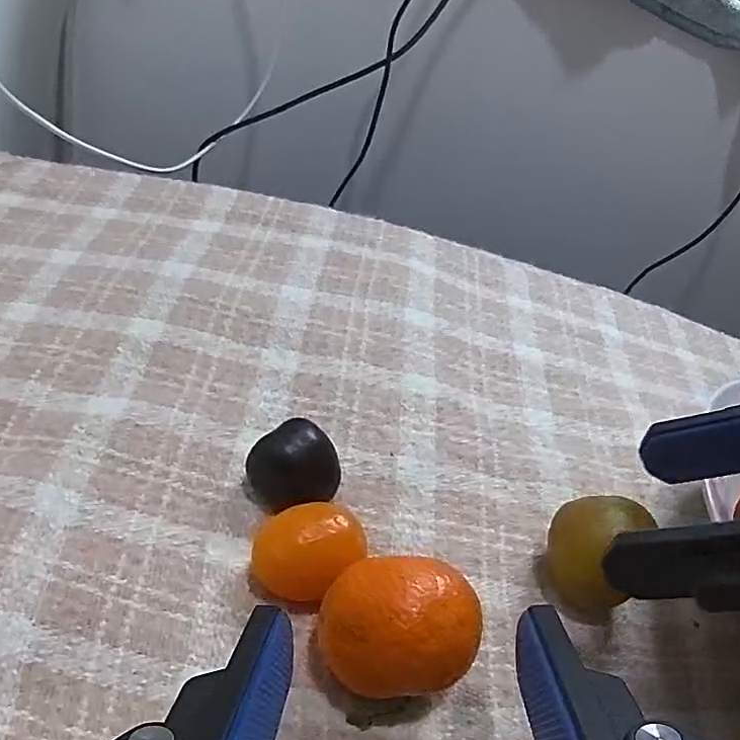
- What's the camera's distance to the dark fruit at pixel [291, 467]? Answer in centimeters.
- The dark fruit at pixel [291, 467] sits about 16.1 cm away.
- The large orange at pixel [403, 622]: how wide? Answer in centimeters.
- Probably around 3.6 cm.
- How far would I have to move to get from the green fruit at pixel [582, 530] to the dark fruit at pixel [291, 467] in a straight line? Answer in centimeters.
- Around 8.0 cm, point to point.
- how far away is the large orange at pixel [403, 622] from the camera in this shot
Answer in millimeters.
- Depth: 125 mm.
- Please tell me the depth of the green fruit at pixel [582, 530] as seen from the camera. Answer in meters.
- About 0.164 m from the camera.
